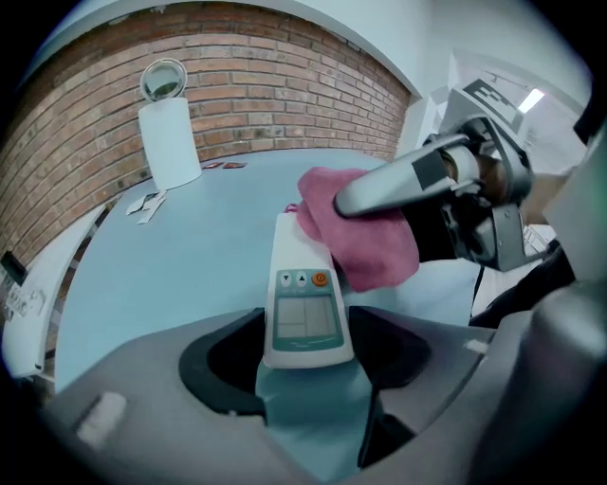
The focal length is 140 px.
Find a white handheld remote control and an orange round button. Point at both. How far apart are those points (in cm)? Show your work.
White handheld remote control: at (306, 324), depth ~ 8.1 cm
Orange round button: at (319, 278), depth ~ 9.9 cm
Difference across the image ~ 2.6 cm
Depth difference = 9.9 - 8.1 = 1.8 cm
Total distance = sqrt(difference across the image**2 + depth difference**2) = sqrt(2.6**2 + 1.8**2) = 3.2 cm
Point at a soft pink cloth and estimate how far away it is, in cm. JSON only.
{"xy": [374, 248], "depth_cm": 9.6}
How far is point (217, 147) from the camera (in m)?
0.470
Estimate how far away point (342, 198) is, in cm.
10.0
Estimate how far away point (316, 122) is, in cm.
64.9
